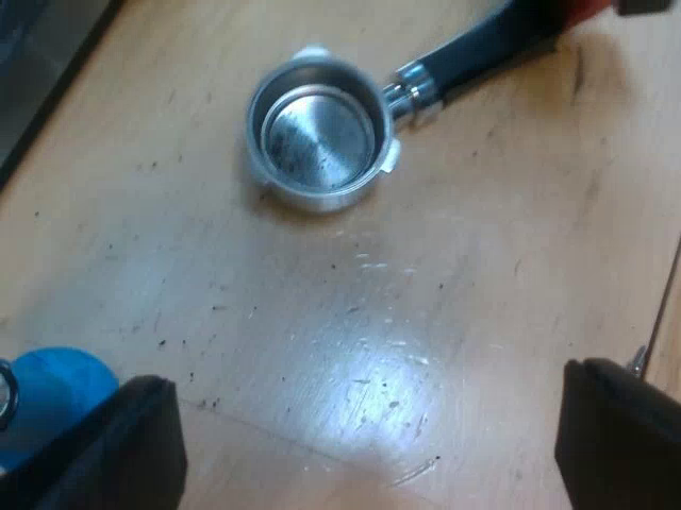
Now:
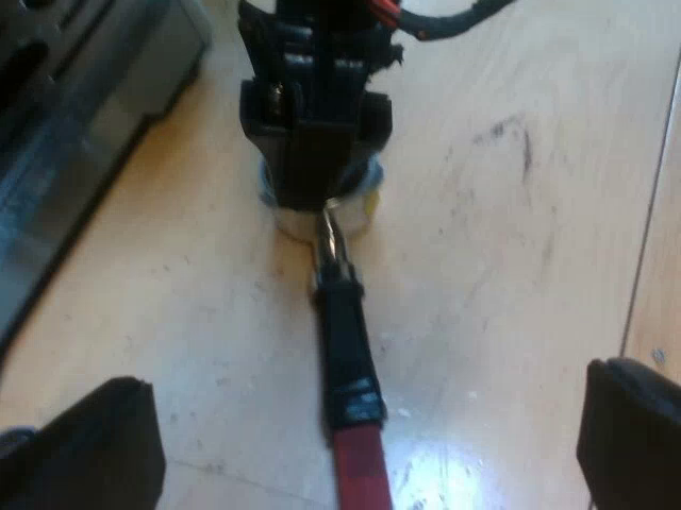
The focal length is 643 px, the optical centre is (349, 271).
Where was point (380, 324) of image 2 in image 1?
[401, 256]
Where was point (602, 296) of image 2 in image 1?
[644, 246]
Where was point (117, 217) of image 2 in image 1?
[95, 97]
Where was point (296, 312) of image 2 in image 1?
[306, 234]
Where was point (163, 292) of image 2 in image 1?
[150, 196]
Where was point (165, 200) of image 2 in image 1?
[154, 82]
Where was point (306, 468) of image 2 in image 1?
[311, 411]
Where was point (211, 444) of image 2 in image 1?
[204, 378]
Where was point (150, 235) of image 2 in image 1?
[136, 124]
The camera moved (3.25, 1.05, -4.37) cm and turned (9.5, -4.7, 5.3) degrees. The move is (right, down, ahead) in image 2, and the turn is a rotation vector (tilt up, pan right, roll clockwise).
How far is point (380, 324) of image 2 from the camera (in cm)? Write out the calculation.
Match in image 1: (401, 256)
Lens distortion: small
Corrected for the turn = (401, 256) rotated by (-9.5, 4.7, -5.3) degrees = (459, 356)
Parallax in x = 459 - 380 = 79 px
Pixels from centre = 459 - 349 = 110 px
Depth = (focal length * move right - pixels from centre * move ahead) / parallax = (643 * 3.25 - 110 * (-4.37)) / 79 = (2089.75 - (-480.7)) / 79 = 2570.45 / 79 = 32.5 cm
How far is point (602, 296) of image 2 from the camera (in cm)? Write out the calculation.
Match in image 1: (644, 246)
Lens distortion: small
Corrected for the turn = (644, 246) rotated by (-9.5, 4.7, -5.3) degrees = (713, 323)
Parallax in x = 713 - 602 = 111 px
Pixels from centre = 713 - 349 = 364 px
Depth = (focal length * move right - pixels from centre * move ahead) / parallax = (643 * 3.25 - 364 * (-4.37)) / 111 = (2089.75 - (-1590.68)) / 111 = 3680.43 / 111 = 33.2 cm
